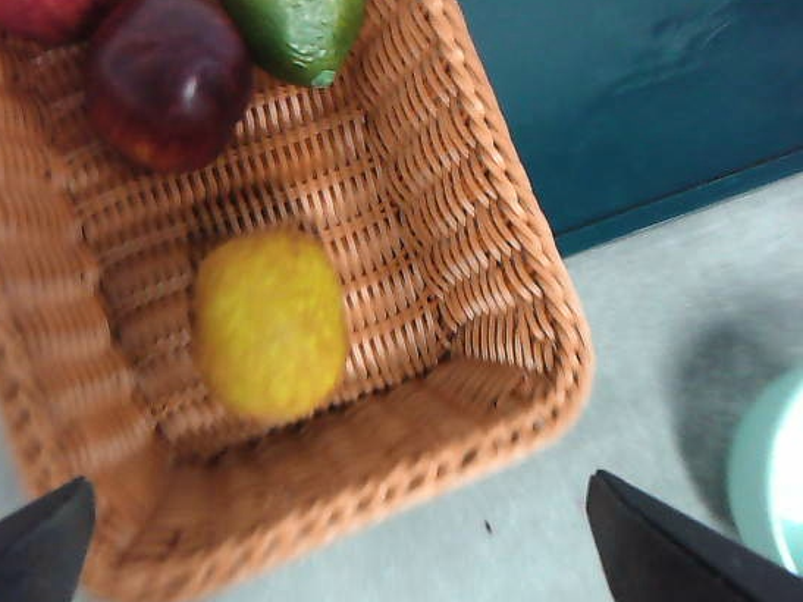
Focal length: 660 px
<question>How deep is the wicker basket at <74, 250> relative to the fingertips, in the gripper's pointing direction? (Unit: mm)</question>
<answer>156 millimetres</answer>
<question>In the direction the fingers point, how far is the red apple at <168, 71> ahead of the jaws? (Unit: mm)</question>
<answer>141 millimetres</answer>
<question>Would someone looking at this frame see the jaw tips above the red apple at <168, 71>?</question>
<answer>no</answer>
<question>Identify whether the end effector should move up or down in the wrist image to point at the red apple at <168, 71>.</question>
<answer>up</answer>
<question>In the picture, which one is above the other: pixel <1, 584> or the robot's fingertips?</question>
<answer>the robot's fingertips</answer>
